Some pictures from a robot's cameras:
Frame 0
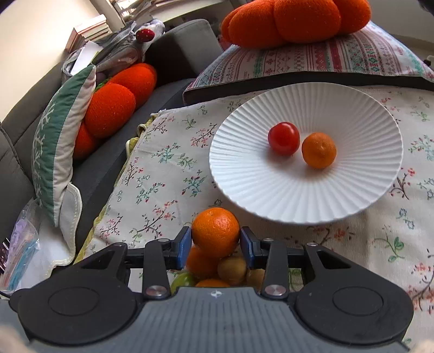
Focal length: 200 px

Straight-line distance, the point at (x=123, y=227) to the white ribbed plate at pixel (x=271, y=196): 225 mm.
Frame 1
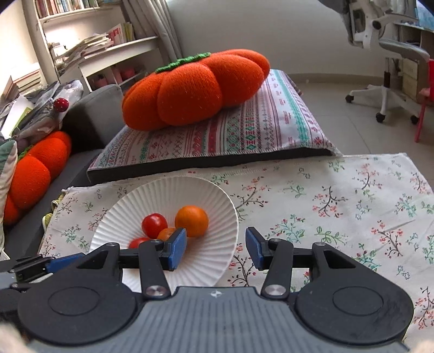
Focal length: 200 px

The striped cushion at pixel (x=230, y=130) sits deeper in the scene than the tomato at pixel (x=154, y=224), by 92 mm.
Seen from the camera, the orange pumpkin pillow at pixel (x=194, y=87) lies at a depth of 315 mm.
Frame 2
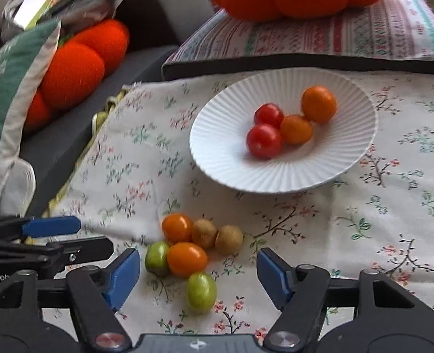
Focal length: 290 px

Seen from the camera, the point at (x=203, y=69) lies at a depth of 511 mm.
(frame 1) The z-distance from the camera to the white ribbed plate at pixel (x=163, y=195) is 311 mm.
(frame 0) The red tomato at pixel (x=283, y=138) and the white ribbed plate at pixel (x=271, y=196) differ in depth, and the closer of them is the white ribbed plate.
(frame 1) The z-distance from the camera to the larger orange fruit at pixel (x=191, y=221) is 240 mm.
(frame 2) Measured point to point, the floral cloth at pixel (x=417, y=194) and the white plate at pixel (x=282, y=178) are 140 mm apart.
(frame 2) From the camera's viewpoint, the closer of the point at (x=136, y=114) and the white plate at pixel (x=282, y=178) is the white plate at pixel (x=282, y=178).
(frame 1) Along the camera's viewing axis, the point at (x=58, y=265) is 167 mm out.
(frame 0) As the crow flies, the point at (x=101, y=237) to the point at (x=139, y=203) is 92 mm.
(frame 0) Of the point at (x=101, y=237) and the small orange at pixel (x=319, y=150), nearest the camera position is the small orange at pixel (x=319, y=150).
